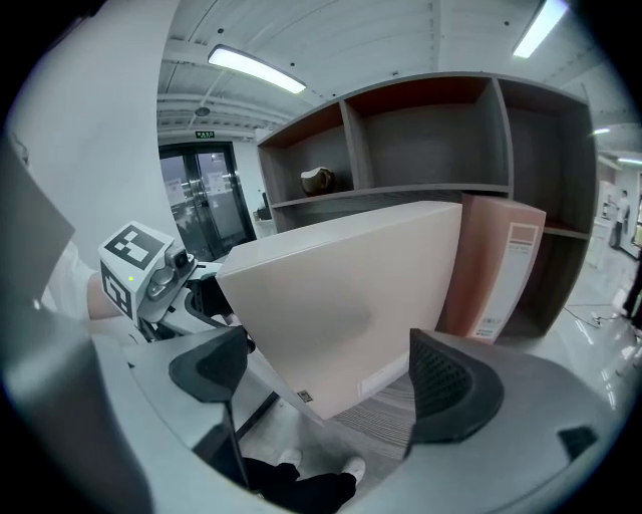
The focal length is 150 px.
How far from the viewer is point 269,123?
269.1 centimetres

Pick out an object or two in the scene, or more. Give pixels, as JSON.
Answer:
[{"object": "pink box", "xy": [501, 262]}, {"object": "beige box", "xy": [345, 301]}]

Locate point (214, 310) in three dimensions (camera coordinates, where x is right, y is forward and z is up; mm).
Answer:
(-151, 177, -77)

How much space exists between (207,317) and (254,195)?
395.7 centimetres

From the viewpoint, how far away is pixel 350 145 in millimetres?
283

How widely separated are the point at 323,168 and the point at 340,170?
103 millimetres

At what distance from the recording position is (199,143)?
210.2 cm

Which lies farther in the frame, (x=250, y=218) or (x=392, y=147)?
(x=250, y=218)

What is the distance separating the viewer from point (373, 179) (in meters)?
0.41

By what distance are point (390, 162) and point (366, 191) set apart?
0.526ft

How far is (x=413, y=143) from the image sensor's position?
0.31 metres

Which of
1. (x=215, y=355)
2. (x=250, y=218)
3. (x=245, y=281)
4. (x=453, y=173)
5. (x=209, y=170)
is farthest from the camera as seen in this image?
(x=250, y=218)

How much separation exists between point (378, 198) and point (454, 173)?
8.60 inches

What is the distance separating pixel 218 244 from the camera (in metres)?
2.84

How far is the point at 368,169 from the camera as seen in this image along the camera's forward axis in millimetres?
364

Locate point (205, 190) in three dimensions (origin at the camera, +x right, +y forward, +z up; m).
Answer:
(-2.365, 2.463, 1.306)

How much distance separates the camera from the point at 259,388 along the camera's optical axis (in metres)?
0.22

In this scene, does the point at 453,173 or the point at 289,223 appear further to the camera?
the point at 289,223
